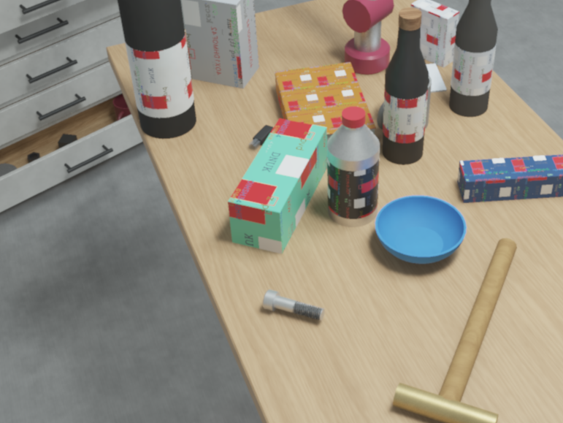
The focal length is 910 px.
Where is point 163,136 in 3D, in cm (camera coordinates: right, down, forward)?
(-17.9, -11.5, 139.6)

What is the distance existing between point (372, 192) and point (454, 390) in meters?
0.311

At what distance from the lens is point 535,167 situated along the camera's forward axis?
1.247 meters

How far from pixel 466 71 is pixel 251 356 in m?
0.562

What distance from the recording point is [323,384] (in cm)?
104.2

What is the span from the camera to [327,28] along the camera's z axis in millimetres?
1619

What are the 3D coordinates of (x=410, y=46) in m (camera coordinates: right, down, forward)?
(0.170, -0.218, 1.211)

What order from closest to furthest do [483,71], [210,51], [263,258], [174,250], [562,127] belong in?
[263,258], [483,71], [210,51], [174,250], [562,127]

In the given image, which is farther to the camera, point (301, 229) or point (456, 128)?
point (456, 128)

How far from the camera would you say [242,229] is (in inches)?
47.17

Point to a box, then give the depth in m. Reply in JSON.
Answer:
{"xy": [437, 31], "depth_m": 1.478}

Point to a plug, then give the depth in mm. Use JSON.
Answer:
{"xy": [261, 136], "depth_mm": 1373}

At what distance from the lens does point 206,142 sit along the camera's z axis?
138.7cm

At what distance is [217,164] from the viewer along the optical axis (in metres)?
1.348

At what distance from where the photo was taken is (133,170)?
2.466 metres

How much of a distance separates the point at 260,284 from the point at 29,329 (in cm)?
106.2

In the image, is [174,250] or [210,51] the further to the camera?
[174,250]

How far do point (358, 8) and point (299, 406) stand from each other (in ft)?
2.234

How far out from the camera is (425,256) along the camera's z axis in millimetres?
1136
